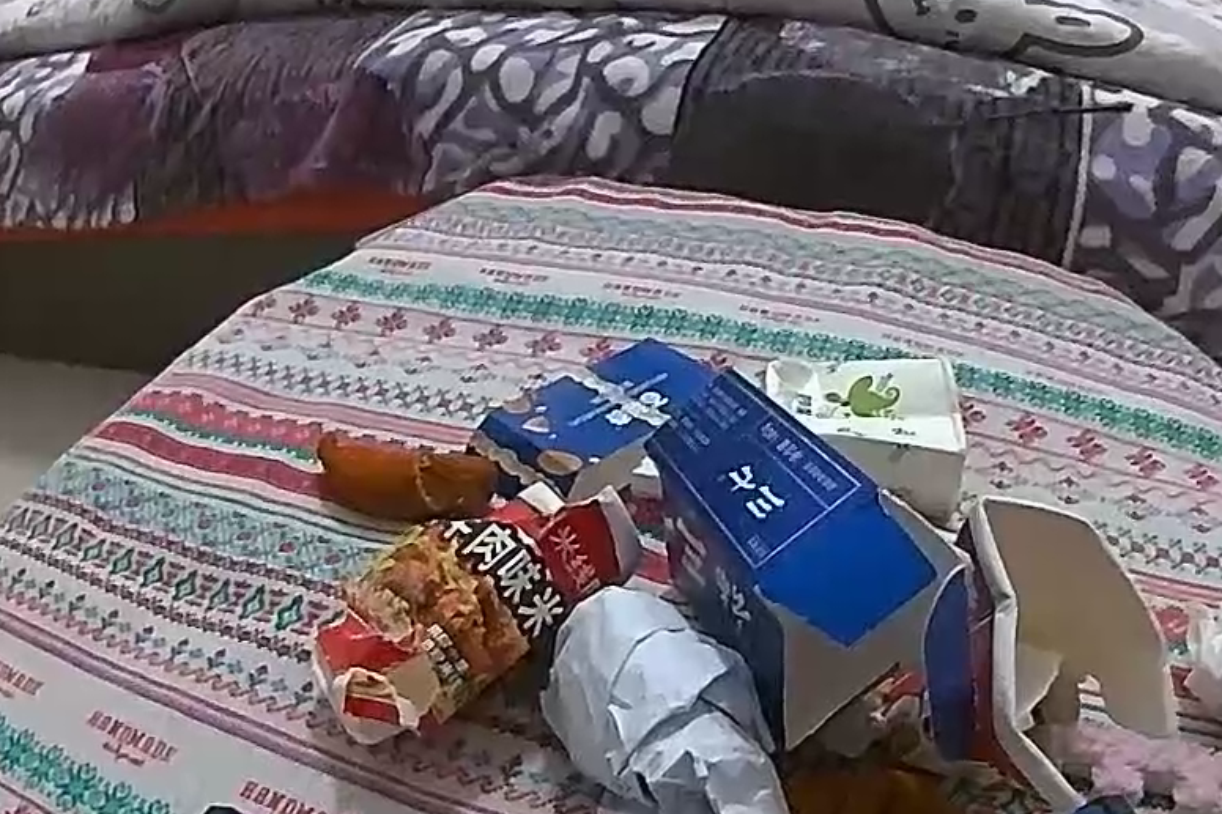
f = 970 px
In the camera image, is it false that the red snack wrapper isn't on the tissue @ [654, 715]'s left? yes
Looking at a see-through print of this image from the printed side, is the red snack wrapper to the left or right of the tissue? left
